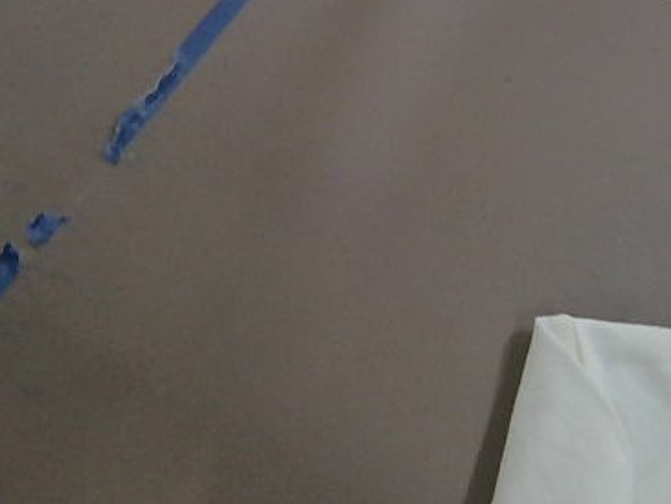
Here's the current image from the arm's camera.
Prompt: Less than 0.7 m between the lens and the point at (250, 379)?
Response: yes

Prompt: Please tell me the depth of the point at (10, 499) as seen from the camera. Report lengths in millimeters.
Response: 254 mm

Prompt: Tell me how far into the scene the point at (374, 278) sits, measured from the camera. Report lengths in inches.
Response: 13 in

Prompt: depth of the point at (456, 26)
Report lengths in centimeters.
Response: 40 cm

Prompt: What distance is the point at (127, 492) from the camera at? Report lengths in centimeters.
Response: 26 cm

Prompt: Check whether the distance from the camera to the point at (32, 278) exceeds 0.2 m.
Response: yes

